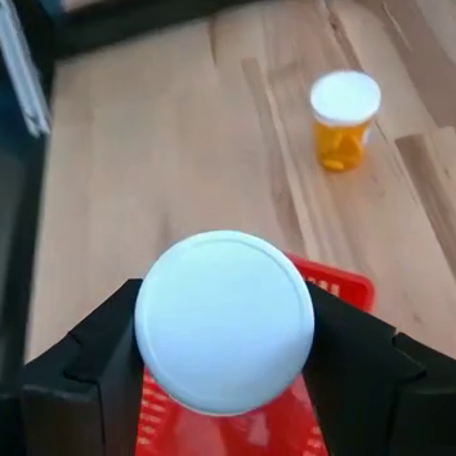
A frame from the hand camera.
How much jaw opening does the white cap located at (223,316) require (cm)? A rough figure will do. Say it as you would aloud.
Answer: Three centimetres.
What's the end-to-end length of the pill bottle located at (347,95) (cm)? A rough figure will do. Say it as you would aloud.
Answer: Seven centimetres.
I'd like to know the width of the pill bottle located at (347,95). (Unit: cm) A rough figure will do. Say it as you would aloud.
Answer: Four centimetres.
